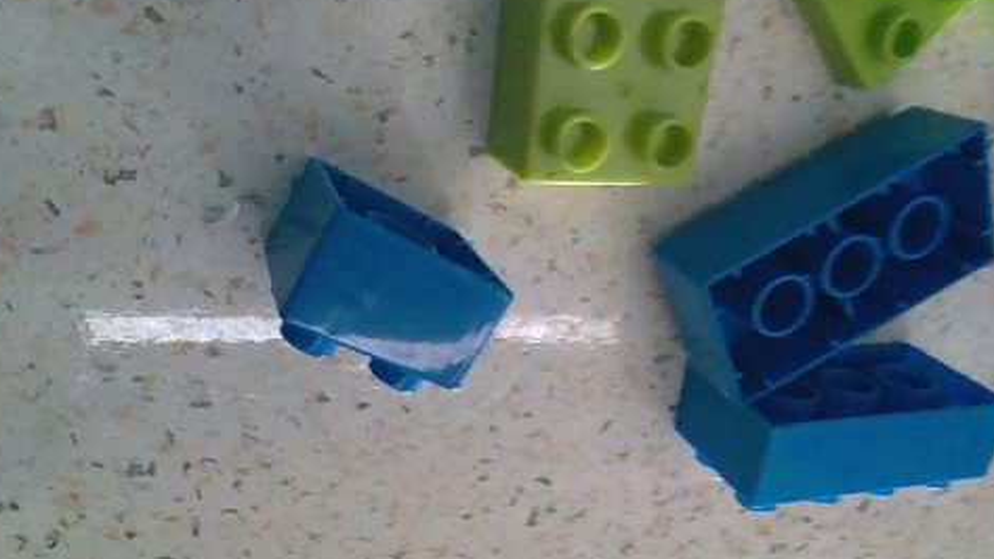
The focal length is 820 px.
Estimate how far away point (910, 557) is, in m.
0.242
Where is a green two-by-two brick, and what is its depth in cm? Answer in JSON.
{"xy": [606, 76], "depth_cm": 12.9}
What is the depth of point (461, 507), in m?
0.183
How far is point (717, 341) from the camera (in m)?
0.155
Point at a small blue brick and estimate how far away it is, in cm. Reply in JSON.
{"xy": [385, 276], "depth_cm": 11.9}
